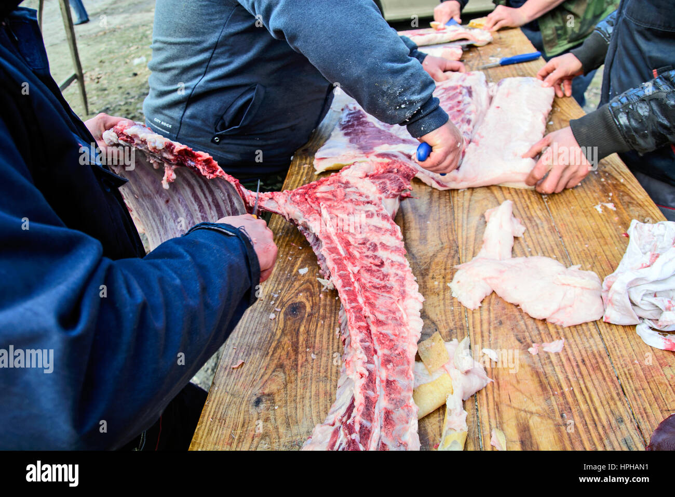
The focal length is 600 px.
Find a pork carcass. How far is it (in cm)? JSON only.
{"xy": [358, 283], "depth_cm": 114.5}
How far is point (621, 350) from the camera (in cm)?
107.4
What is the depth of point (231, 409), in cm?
103.5
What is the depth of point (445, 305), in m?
1.168
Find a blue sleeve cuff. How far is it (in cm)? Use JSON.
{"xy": [246, 246], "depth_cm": 92.9}
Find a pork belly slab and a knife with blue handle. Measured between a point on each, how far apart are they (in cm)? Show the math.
Pork belly slab: pixel (472, 118), depth ≈ 157.0 cm
Knife with blue handle: pixel (513, 60), depth ≈ 187.3 cm
Gap across the image ≈ 31.6 cm
Depth gap = 187.3 − 157.0 = 30.3 cm
Straight-line distance = √(gap across the image² + depth gap²) = √(31.6² + 30.3²) = 43.8 cm
